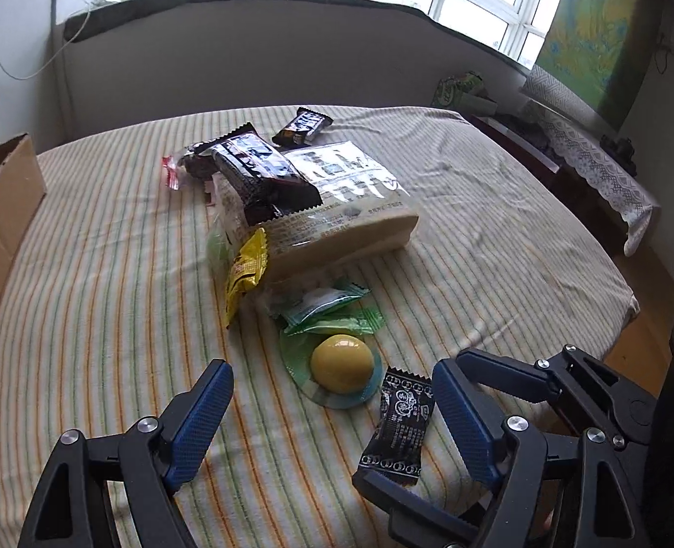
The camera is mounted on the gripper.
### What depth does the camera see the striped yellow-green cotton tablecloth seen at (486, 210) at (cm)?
26.4 centimetres

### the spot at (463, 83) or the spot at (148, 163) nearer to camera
the spot at (148, 163)

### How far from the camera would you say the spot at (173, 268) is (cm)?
15.5 centimetres

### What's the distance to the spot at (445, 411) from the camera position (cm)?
9.6 centimetres

